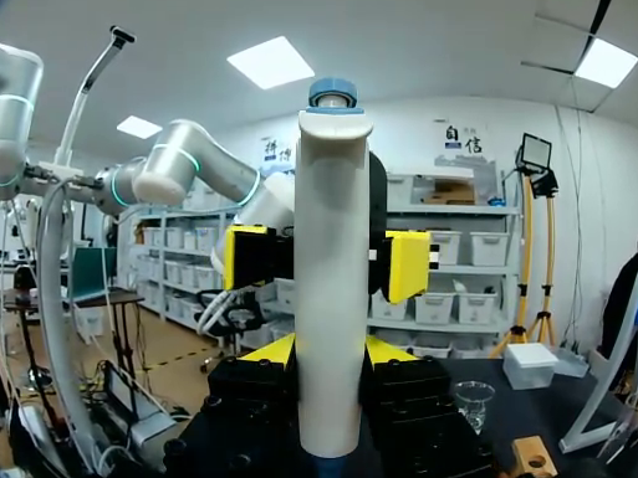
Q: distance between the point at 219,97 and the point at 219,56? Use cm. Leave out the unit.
74.4

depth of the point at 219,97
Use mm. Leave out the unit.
2512

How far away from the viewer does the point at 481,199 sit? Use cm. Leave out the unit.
197.1

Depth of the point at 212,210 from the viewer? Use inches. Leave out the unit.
97.8

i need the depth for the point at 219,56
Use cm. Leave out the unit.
180.6

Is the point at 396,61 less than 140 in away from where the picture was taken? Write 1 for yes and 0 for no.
1

